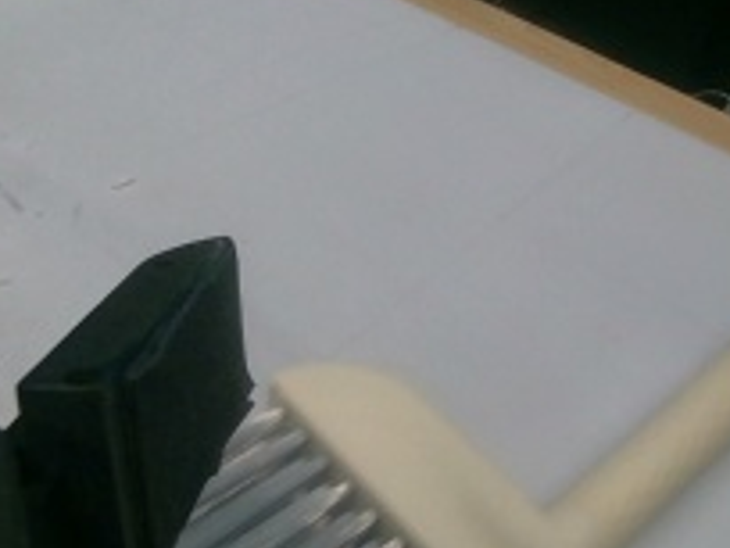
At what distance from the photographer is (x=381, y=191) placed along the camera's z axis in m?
0.326

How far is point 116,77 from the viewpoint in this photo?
361mm

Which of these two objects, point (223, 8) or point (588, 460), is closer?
point (588, 460)

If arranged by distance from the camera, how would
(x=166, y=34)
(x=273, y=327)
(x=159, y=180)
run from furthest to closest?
1. (x=166, y=34)
2. (x=159, y=180)
3. (x=273, y=327)

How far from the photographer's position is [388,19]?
463 millimetres

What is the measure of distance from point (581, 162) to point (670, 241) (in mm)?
63

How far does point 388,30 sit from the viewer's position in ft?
1.479

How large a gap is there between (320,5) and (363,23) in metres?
0.031

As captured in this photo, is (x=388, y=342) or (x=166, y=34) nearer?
(x=388, y=342)

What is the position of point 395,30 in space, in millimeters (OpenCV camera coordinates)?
(19, -142, 453)

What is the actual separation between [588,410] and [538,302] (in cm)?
5.1

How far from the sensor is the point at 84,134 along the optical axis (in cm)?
32.3

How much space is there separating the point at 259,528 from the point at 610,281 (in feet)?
0.569

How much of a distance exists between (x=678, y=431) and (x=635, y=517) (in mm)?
42

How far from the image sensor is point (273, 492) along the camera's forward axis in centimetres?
21.1

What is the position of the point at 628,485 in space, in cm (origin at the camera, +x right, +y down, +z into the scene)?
(8.1, 6.5, 23.2)

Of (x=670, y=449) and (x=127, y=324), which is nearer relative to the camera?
(x=127, y=324)

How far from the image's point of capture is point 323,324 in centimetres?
26.4

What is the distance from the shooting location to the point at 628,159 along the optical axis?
38.3cm

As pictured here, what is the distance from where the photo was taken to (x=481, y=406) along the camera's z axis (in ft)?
0.809

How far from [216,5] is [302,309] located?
0.800 feet

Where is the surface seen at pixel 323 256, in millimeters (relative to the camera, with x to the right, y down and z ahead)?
(-14, -7, 289)

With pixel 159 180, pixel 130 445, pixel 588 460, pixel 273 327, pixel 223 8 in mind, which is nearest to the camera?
pixel 130 445
